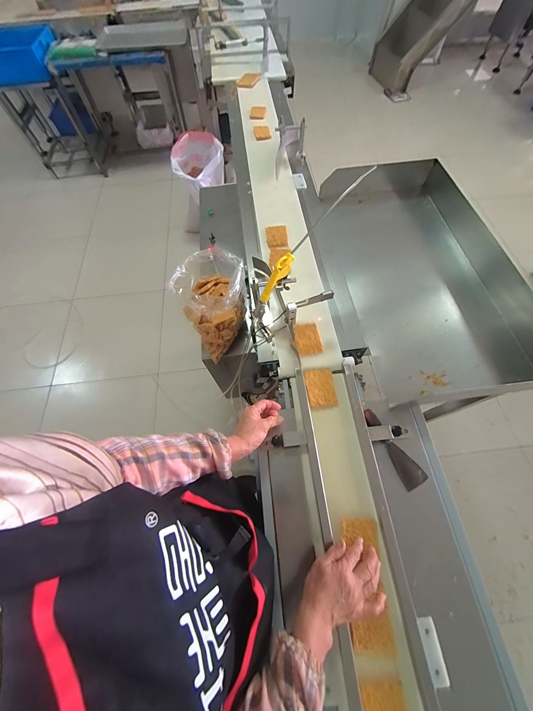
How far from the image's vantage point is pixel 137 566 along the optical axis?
0.740 feet

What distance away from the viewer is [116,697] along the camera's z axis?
0.166 metres

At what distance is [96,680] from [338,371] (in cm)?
61.6

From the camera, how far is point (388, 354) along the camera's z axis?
0.710 metres

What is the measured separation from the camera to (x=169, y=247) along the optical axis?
2.316m

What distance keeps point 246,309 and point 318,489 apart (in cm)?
53.4

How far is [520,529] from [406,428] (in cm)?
115.7

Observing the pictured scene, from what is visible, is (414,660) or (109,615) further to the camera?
(414,660)

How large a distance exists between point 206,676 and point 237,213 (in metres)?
1.191

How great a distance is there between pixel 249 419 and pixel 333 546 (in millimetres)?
274

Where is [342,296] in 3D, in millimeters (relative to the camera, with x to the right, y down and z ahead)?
(228, -176, 789)

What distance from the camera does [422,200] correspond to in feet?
3.232

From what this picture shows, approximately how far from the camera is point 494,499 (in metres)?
1.263

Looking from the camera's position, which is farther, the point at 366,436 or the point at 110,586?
the point at 366,436

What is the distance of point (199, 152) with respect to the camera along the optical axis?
1.708 meters

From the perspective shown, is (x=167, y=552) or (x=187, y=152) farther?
(x=187, y=152)

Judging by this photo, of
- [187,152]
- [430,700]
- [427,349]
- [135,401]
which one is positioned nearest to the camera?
[430,700]

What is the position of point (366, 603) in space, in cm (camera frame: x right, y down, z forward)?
(16.4, 40.8, 43.3)

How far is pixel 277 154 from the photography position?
1067mm

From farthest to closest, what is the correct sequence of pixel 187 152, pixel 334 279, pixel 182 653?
pixel 187 152, pixel 334 279, pixel 182 653

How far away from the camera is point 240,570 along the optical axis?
37.5 cm

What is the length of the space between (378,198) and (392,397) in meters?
0.798

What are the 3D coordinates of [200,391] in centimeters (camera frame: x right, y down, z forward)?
(-37.3, 20.2, 148.0)
